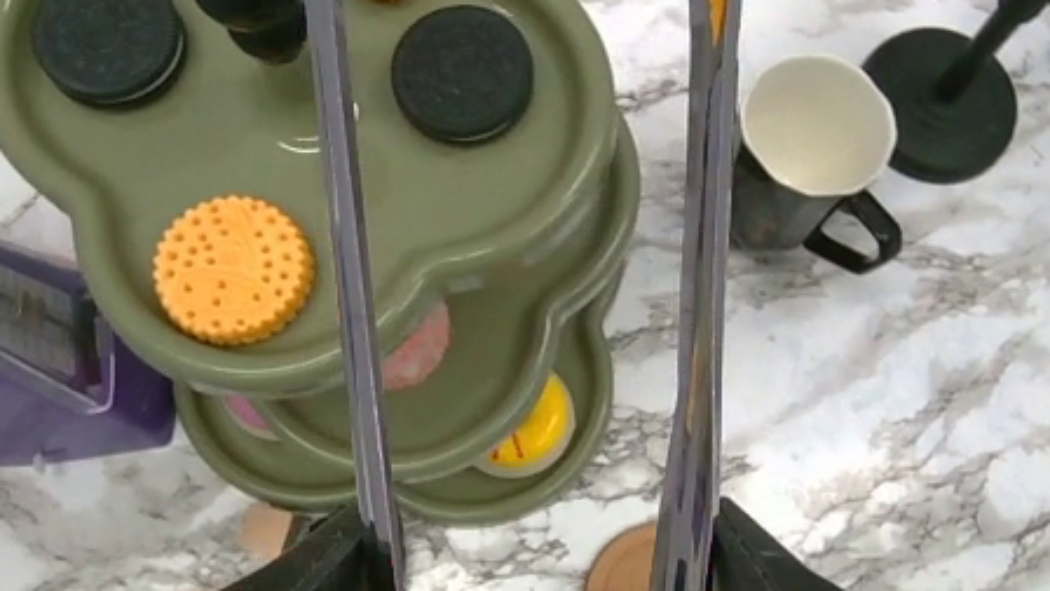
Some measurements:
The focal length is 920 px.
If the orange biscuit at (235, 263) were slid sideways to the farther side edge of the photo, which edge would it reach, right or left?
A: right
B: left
A
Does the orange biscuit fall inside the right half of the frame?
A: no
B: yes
A
